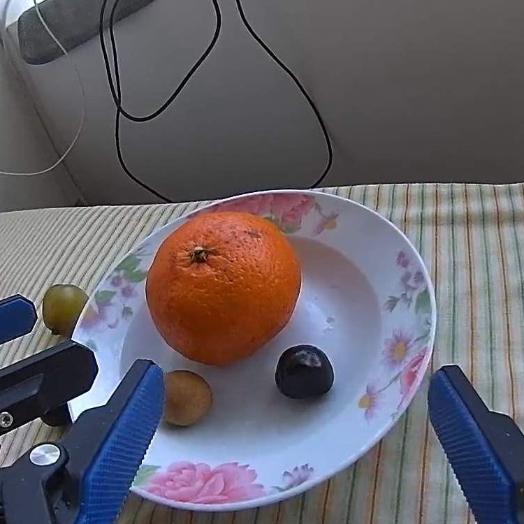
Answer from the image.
The dark plum at <302, 370> is approximately 0.024 metres in width.
The depth of the dark plum at <302, 370> is 0.171 metres.
Relative to the camera, the small brown fruit at <187, 397> sits at a depth of 0.174 metres.
When the green fruit at <64, 304> and the white floral plate at <401, 304> are compared by camera distance, the farther is the green fruit.
Between the white floral plate at <401, 304> and the dark plum at <302, 370>, the distance is 0.051 metres.
